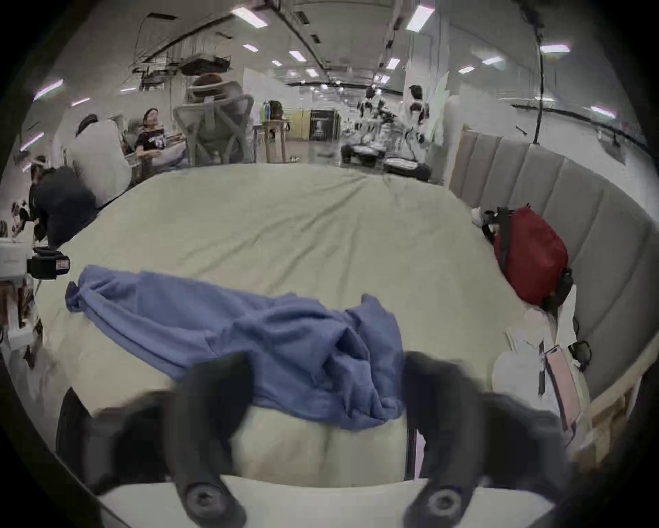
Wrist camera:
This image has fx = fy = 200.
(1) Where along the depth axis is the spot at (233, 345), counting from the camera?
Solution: approx. 7.7 inches
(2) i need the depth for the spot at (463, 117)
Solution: approx. 70.1 inches
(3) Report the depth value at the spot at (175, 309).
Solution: approx. 7.8 inches
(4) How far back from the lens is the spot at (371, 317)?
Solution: approx. 8.5 inches
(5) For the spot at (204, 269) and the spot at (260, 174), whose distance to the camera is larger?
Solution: the spot at (260, 174)
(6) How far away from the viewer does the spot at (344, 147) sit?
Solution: approx. 126.2 inches
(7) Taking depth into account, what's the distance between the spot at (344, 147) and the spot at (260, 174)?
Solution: approx. 121.0 inches
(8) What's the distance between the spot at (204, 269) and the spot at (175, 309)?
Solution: approx. 4.1 inches
